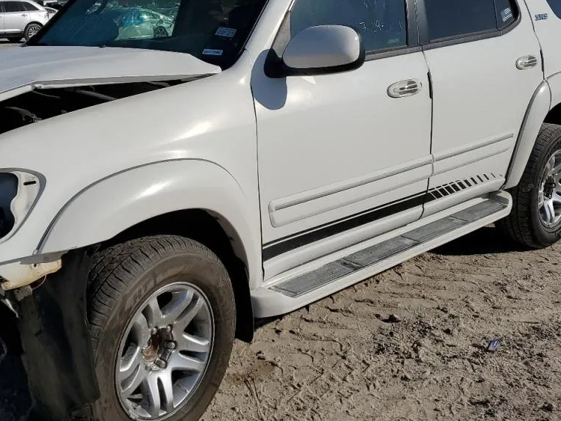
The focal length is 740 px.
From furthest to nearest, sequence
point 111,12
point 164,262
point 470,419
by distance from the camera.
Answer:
point 111,12 > point 470,419 > point 164,262

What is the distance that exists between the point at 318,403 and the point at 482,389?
0.77 m

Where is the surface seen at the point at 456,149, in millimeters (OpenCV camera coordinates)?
(983, -348, 4289)

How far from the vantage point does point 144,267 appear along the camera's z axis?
2706 millimetres

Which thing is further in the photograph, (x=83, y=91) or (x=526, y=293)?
(x=526, y=293)

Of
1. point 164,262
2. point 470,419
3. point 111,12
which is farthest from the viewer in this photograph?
point 111,12

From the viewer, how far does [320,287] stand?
135 inches

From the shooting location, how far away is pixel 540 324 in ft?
13.9

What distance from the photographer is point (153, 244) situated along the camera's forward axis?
110 inches

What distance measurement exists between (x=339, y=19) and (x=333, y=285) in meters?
1.29

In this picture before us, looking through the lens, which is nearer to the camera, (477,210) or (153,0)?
(153,0)

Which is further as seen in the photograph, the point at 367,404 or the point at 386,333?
the point at 386,333

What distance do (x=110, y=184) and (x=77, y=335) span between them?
0.53m

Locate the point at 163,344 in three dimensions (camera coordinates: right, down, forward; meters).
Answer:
(-0.47, 0.54, 2.99)

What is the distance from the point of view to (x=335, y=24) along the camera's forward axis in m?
3.60

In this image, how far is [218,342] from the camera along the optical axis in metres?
3.12

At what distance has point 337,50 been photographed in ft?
10.1

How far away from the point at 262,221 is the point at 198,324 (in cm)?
53

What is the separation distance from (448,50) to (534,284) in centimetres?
161

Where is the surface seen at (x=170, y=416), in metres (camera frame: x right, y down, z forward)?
(-0.44, 0.82, 3.00)

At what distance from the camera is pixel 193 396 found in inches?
122

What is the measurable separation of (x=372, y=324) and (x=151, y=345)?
5.19 feet

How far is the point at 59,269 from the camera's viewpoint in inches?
101
